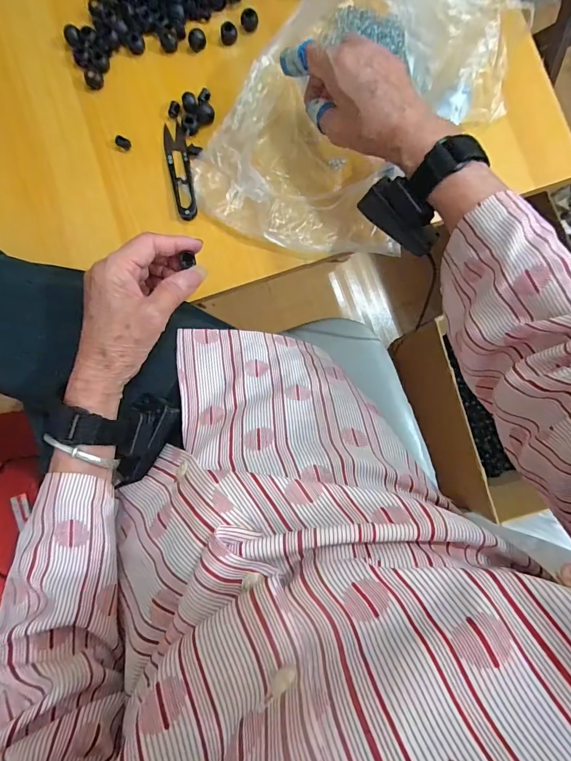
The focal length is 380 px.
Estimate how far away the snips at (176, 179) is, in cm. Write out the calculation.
Edge pixels: (175, 122), (189, 221)
Physical span ≈ 10.0 cm
Span in pixels = √((189 − 175)² + (221 − 122)²) = 100 px
Distance from the camera = focal length × physical span ÷ span in pixels = 380 × 10.0 ÷ 100 = 38.0 cm
